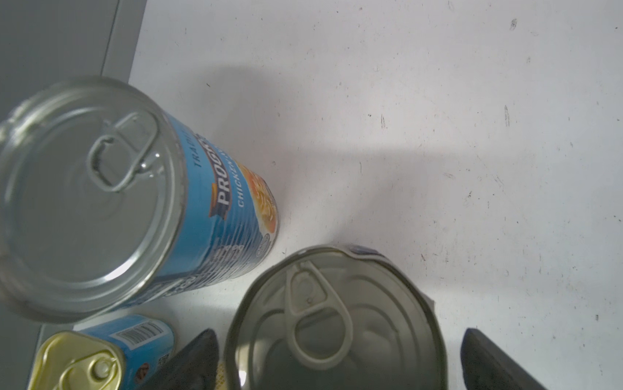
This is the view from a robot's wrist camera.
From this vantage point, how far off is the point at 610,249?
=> roughly 15.4 cm
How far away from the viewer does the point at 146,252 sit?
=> roughly 9.5 cm
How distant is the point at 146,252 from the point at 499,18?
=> roughly 29.2 cm
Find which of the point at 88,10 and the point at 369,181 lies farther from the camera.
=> the point at 88,10
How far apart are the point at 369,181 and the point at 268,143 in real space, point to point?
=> roughly 8.8 cm
